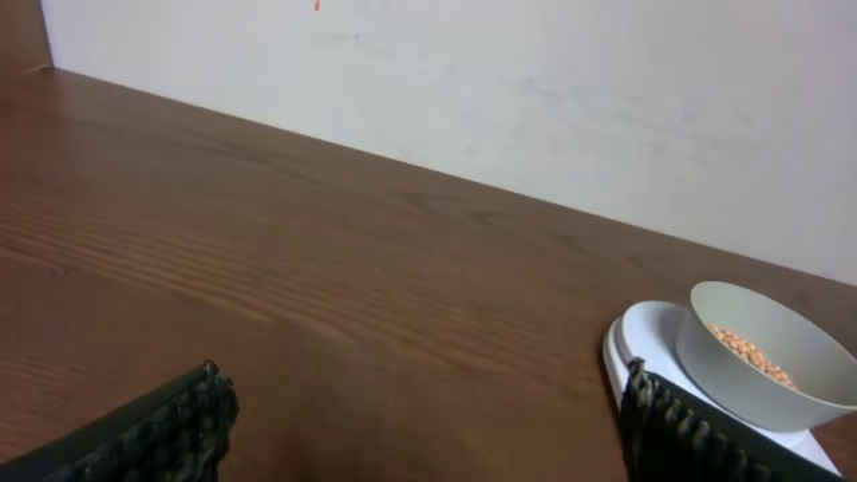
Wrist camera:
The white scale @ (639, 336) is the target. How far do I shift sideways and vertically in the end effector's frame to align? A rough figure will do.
0.16 m to the right and 0.14 m down
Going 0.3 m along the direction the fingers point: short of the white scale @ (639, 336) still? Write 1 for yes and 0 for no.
0
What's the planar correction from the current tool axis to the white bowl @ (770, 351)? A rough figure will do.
0.27 m to the right and 0.16 m down
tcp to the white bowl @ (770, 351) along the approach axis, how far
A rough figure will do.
0.20 m
